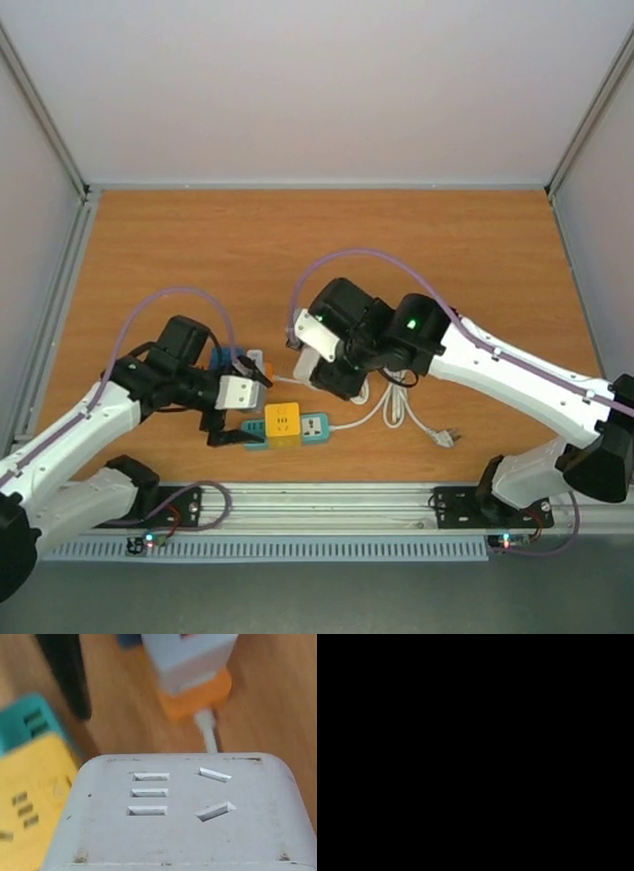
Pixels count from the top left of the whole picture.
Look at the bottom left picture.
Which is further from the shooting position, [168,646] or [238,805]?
[168,646]

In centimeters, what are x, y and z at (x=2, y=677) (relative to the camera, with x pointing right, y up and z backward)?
(-11.2, 5.3, -31.8)

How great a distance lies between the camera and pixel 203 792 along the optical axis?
93 mm

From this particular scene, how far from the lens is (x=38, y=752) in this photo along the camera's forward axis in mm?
217

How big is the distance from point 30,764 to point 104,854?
14.8cm

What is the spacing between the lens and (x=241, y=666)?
31.3 centimetres

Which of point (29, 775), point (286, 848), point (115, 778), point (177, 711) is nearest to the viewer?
point (286, 848)

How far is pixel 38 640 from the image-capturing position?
147mm

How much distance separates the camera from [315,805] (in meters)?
0.295

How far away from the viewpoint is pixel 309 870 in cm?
7.3

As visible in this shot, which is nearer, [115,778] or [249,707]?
[115,778]

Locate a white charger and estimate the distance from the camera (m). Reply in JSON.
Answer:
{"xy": [188, 635], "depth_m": 0.233}

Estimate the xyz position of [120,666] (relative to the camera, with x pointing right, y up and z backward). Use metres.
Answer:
(-0.027, 0.061, -0.316)

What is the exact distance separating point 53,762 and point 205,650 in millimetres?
99

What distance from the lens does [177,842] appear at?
0.262ft

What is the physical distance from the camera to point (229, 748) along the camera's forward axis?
30.4 cm

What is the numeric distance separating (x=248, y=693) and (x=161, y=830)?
24.3 centimetres

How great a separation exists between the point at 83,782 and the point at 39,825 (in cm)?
12.0
